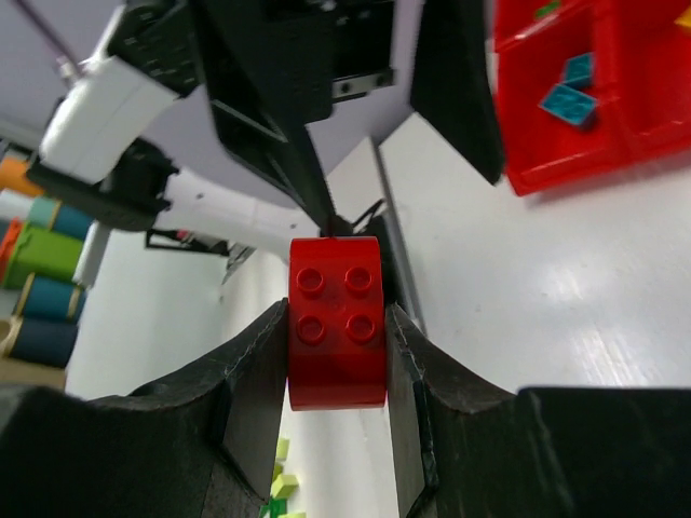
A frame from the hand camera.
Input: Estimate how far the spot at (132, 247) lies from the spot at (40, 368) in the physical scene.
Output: Roughly 73.9 cm.
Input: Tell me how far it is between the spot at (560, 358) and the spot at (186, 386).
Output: Roughly 43.1 cm.
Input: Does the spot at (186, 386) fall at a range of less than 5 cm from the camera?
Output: No.
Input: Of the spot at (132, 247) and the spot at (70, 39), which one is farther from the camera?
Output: The spot at (132, 247).
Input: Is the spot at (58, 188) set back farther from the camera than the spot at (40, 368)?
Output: No.
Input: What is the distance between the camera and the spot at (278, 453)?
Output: Roughly 74.8 cm.
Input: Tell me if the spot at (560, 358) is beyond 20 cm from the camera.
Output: Yes.
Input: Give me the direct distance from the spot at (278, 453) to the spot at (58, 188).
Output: Roughly 55.7 cm.
